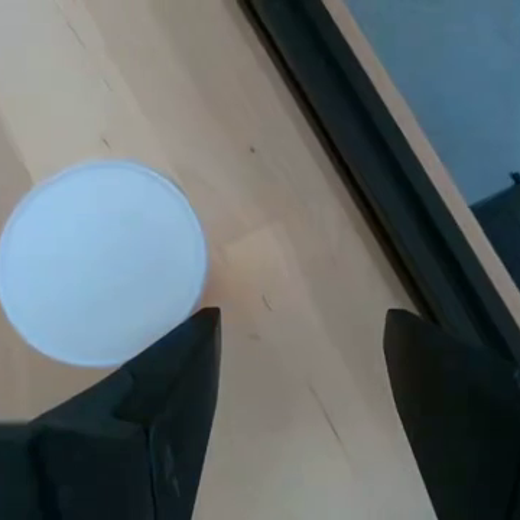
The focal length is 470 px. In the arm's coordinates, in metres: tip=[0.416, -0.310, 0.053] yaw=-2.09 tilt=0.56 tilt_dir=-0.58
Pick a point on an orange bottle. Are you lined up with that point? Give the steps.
Orange bottle: at (101, 262)
Spot straight below the gripper: (281, 343)
Error right in the picture ≈ -0.045 m
Error up in the picture ≈ 0.016 m
Picture right, in the arm's axes = (cos(yaw), sin(yaw)) = (cos(-2.09), sin(-2.09)) = (-0.496, -0.868)
Picture up, in the arm's axes = (-sin(yaw), cos(yaw)) = (0.868, -0.496)
Move = error right * picture right + error up * picture up = -0.045 * (-0.496, -0.868) + 0.016 * (0.868, -0.496) = (0.036, 0.031) m
Target = tip + move = (0.416, -0.310) + (0.036, 0.031) = (0.452, -0.279) m
Distance to move = sqrt(0.036^2 + 0.031^2) = 0.048 m
Lined up (within 0.02 m)? 0.048 >= 0.02, so no
